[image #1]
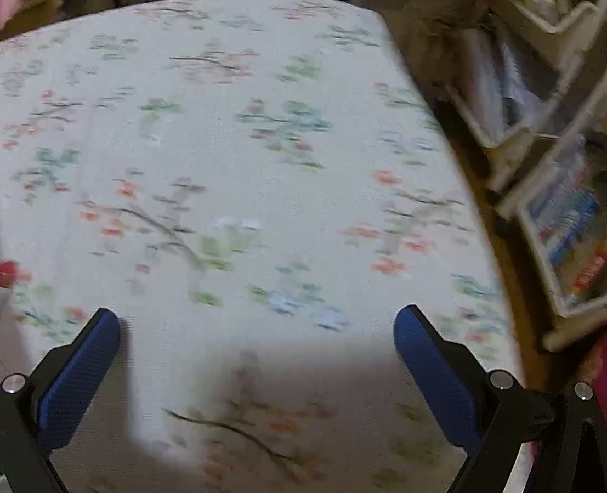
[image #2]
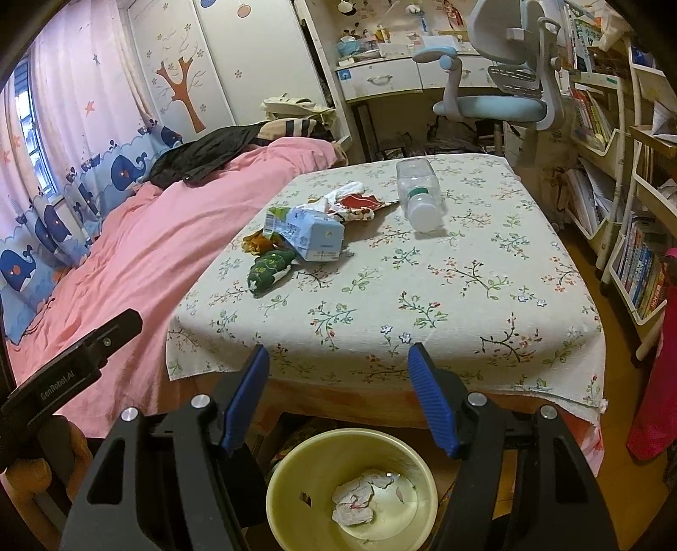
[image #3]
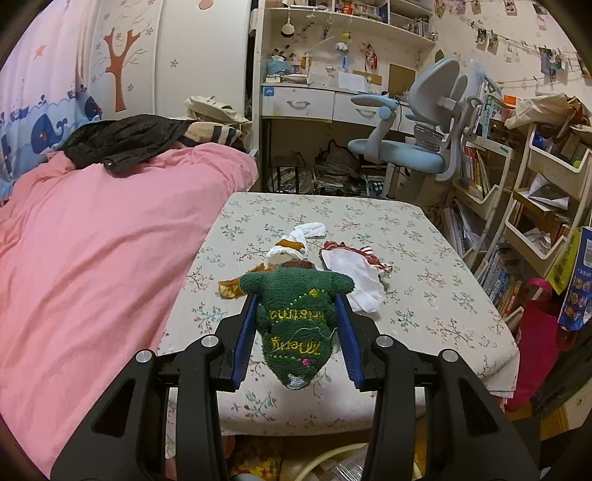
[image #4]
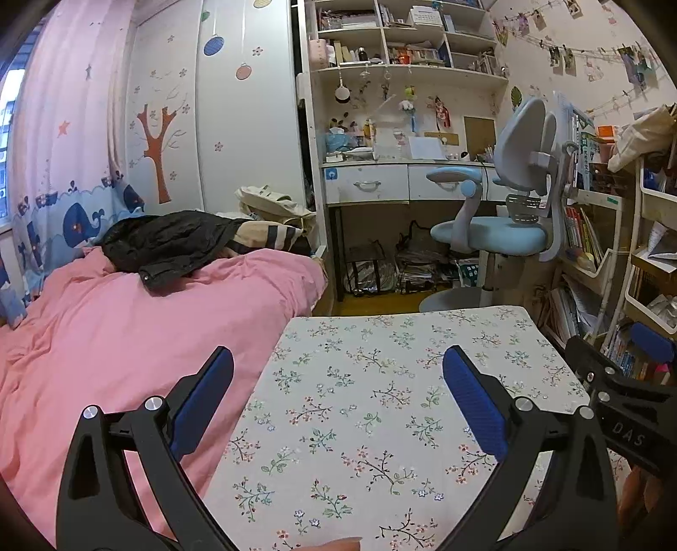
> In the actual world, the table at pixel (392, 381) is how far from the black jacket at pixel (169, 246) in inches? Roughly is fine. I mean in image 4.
around 31 inches
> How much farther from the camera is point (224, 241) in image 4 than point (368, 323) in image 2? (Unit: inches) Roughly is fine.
21 inches
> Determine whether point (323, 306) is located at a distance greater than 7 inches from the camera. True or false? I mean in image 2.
true
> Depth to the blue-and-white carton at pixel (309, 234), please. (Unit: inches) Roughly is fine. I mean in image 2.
around 10 inches
